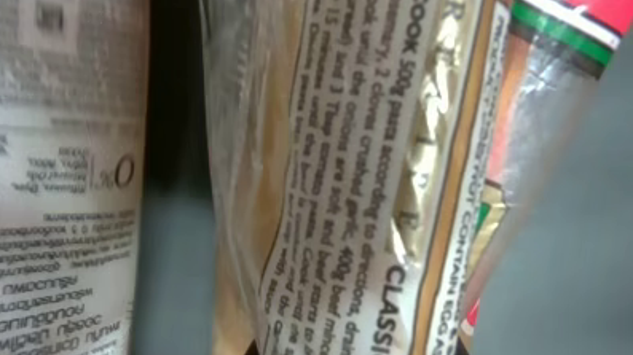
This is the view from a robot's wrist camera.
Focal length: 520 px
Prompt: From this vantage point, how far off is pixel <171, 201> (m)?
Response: 0.141

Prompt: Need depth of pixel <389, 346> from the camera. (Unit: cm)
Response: 5.5

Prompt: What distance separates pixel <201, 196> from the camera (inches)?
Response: 5.5

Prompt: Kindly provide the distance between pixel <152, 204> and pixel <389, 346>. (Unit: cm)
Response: 10.2

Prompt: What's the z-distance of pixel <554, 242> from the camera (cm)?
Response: 13.3

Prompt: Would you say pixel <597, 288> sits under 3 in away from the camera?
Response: No

